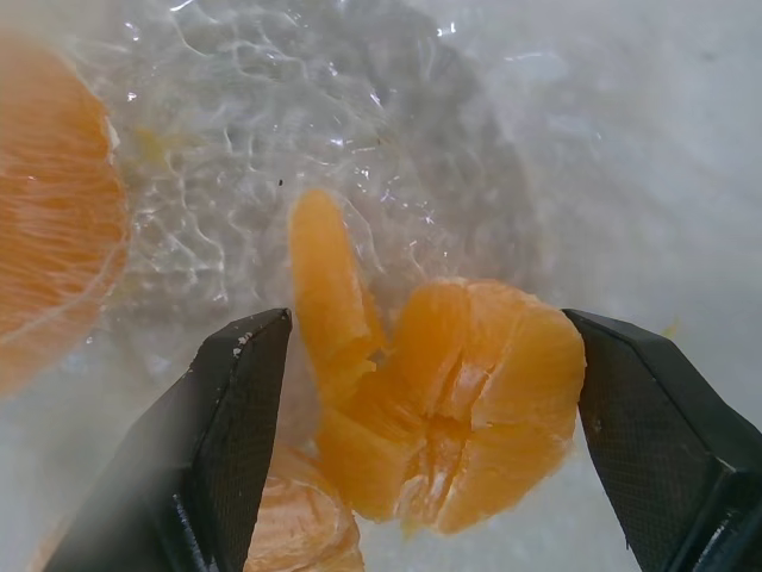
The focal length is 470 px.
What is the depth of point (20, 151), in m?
0.072
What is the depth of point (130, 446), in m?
0.060
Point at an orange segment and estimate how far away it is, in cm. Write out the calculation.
Location: (62, 197)
Opposite edges: (63, 63), (63, 354)
Size in pixels = 354 - 63 = 291 px
Physical size: about 5.1 cm
Distance from the camera = focal length * physical size / size in pixels = 470 * 5.1 / 291 = 8.2 cm
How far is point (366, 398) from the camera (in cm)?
9.1
